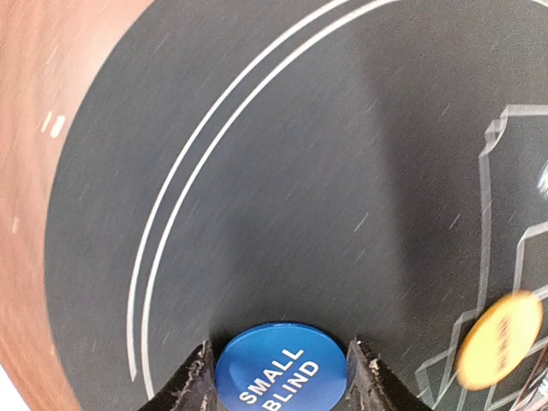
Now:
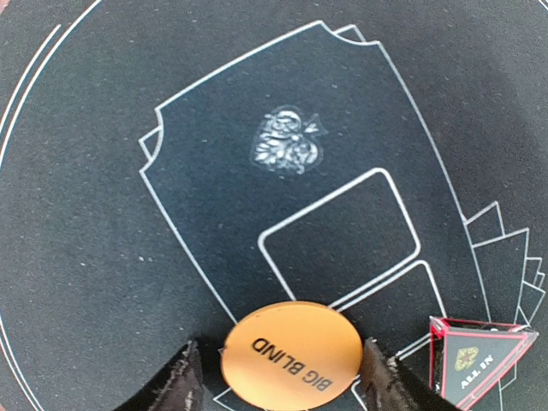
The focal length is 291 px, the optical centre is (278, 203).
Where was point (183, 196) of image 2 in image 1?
[503, 183]
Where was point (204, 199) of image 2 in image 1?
[512, 192]
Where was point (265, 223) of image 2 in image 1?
[531, 224]
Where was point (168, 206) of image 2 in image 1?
[492, 185]
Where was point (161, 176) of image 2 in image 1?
[496, 160]
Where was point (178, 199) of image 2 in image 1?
[500, 183]
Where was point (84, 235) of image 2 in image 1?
[415, 174]
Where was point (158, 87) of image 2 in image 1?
[510, 94]
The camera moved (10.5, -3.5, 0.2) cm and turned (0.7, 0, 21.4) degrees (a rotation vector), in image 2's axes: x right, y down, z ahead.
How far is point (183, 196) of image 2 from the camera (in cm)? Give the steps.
Same point in image 1: (503, 183)
Lens distortion: too large to triangulate
Estimated depth ≈ 8.4 cm
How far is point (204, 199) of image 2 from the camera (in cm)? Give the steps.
Same point in image 1: (512, 192)
Lens distortion: too large to triangulate
Estimated depth ≈ 8.5 cm
